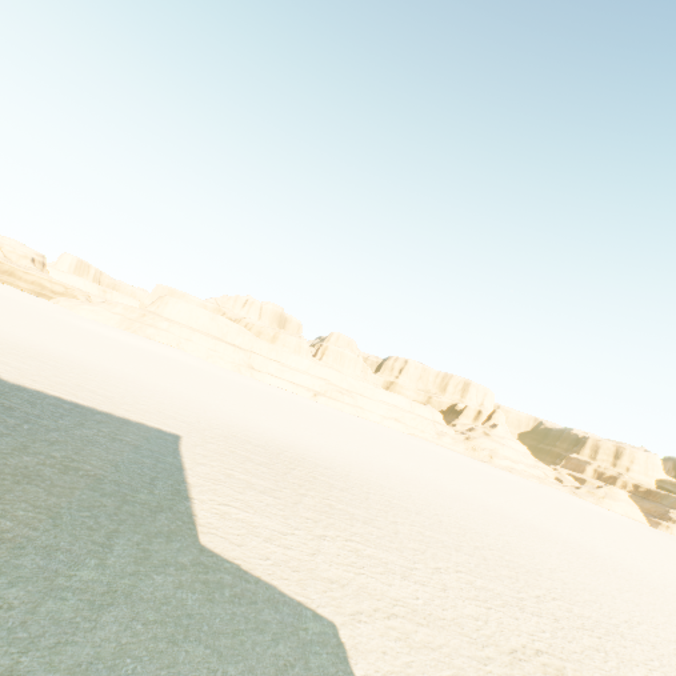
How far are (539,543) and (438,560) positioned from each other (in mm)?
12619

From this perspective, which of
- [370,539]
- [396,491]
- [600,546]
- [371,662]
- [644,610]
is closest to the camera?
[371,662]

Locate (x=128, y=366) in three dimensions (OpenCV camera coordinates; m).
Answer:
(-16.72, 2.47, 34.54)

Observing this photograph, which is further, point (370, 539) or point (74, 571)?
point (370, 539)

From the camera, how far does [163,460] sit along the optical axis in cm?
1318

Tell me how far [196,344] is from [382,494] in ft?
220

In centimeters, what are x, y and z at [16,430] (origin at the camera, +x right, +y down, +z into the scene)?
(-850, 251, 1137)

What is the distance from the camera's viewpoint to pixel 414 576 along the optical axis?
10818 millimetres

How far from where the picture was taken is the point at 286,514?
12.2 metres

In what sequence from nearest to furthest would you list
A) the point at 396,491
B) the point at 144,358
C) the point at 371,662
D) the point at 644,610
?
the point at 371,662 < the point at 644,610 < the point at 396,491 < the point at 144,358

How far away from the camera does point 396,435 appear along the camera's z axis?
7579 centimetres

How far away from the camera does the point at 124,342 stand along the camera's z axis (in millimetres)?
58896

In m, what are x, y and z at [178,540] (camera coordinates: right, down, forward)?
(-3.20, 4.10, 8.33)

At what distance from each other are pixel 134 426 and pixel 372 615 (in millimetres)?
11898

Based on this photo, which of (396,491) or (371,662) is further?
(396,491)

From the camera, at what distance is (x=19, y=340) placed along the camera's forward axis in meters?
27.0

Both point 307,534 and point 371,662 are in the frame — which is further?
point 307,534

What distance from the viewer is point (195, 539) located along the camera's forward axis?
8650 mm

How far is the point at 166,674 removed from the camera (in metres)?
4.89

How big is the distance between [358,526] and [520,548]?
1024cm

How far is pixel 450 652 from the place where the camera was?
7.60m

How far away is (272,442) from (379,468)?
8.45m

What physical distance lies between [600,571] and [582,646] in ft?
43.0
